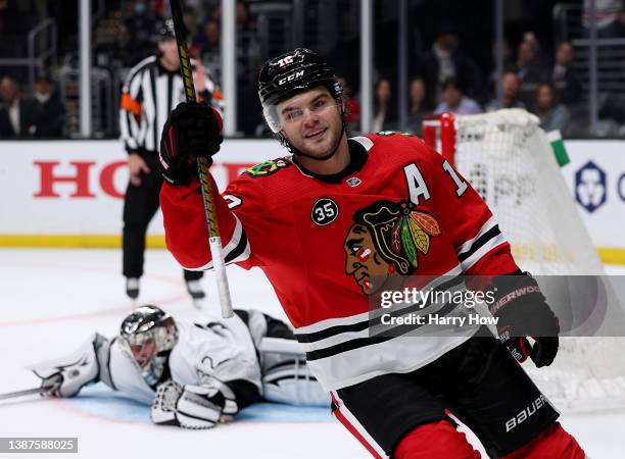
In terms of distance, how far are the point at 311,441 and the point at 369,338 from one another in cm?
219

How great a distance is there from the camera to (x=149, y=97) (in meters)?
9.32

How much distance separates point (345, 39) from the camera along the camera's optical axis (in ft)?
45.3

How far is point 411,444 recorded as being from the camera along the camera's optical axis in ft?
10.2

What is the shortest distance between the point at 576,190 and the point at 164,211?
8.42m

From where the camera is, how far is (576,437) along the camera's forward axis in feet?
18.1

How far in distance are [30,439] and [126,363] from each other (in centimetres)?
52

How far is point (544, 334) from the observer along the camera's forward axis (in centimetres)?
337

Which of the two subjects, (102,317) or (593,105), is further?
(593,105)

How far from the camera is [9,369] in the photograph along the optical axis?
709 cm

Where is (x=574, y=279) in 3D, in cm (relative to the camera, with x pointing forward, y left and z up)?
(611, -81, -16)

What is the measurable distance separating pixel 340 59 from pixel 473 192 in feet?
34.0

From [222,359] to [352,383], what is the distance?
7.92 ft

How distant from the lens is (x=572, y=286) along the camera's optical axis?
6.10 meters

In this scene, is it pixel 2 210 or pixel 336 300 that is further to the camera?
pixel 2 210

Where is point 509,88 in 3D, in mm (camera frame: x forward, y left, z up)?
(13265, -1317, 948)

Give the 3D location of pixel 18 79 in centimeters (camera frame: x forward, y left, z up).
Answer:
(1444, 214, 110)

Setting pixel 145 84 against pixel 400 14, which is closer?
pixel 145 84

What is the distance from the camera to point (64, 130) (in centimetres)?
1396

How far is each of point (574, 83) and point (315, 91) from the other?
10243 mm

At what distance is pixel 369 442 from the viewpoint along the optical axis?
3303 millimetres

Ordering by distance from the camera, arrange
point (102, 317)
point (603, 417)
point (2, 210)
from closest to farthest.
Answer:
point (603, 417), point (102, 317), point (2, 210)

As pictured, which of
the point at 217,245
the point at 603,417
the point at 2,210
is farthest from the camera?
the point at 2,210
